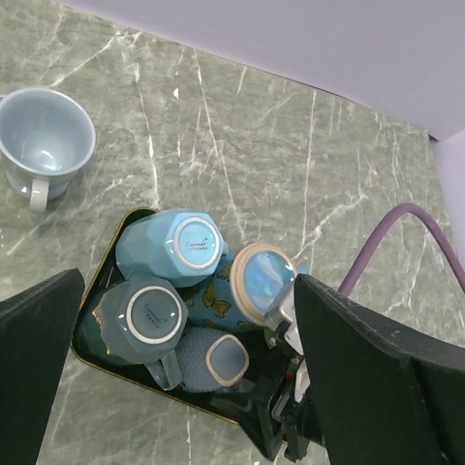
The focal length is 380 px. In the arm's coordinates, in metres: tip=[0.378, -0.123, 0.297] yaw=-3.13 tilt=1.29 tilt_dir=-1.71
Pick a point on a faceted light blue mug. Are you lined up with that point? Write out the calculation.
Faceted light blue mug: at (177, 246)
Going straight down, the gripper lands at: (66, 341)
Offset right in the picture ≈ 0.065 m
Offset up in the picture ≈ 0.074 m
Picture right, in the arm's axes = (cos(yaw), sin(yaw)) = (cos(-3.13), sin(-3.13)) = (-1.000, -0.012)
Picture up, in the arm's axes = (-sin(yaw), cos(yaw)) = (0.012, -1.000)
Move = offset right * picture right + offset up * picture up = 0.065 * (-1.000, -0.012) + 0.074 * (0.012, -1.000) = (-0.064, -0.075) m
Goal = tip + move = (0.378, -0.123) + (-0.064, -0.075) = (0.314, -0.198) m
Distance to move = sqrt((-0.064)^2 + (-0.075)^2) = 0.099 m
Lined up (within 0.02 m)? 0.099 >= 0.02, so no
